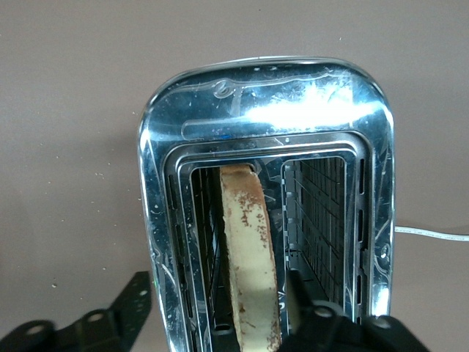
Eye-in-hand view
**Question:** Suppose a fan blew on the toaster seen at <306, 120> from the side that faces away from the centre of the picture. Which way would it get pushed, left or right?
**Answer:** left

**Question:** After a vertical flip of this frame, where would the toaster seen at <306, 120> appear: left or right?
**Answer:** right

